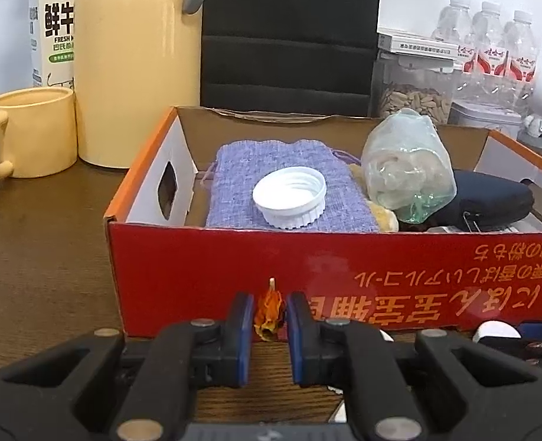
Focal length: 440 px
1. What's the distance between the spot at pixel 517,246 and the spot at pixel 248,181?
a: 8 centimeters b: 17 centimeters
b
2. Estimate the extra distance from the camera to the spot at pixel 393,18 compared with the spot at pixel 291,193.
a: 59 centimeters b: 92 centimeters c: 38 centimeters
c
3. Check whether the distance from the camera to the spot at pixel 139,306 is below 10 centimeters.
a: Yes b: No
b
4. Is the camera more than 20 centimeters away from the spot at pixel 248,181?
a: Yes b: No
a
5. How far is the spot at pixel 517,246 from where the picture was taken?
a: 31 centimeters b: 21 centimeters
b
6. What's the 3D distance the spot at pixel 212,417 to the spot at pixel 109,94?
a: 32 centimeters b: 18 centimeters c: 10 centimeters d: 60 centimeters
a
